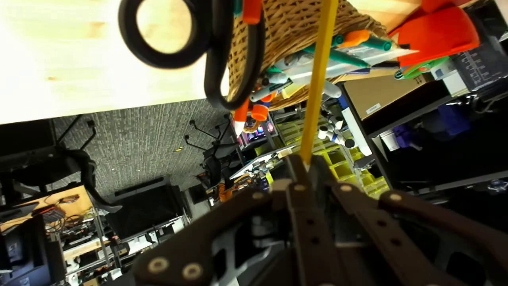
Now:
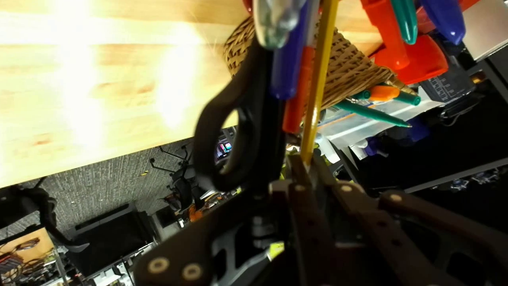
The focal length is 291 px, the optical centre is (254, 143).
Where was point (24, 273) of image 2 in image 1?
[66, 226]
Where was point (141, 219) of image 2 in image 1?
[173, 192]
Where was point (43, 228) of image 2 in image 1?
[82, 186]
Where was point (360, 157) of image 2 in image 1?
[391, 148]
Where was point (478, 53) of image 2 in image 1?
out of view
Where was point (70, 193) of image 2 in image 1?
[110, 160]
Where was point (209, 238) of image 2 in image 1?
on the gripper
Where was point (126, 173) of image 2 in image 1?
[162, 147]
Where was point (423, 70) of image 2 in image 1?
[449, 44]
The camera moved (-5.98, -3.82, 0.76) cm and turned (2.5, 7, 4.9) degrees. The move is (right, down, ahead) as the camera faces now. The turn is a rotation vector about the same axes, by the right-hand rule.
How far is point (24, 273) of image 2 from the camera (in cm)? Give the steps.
Same point in image 1: (66, 226)
Lens distortion: small
With the camera's turn undone = (66, 226) rotated by (-2.5, -7, -4.9) degrees = (17, 268)
Shift in x = 17 − 24 = -7 px, too small to triangulate
Depth ≈ 246.0 cm
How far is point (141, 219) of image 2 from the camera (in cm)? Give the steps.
Same point in image 1: (173, 192)
Lens distortion: small
With the camera's turn undone = (173, 192) rotated by (-2.5, -7, -4.9) degrees = (138, 216)
Shift in x = 138 − 141 = -3 px, too small to triangulate
Depth ≈ 533.9 cm
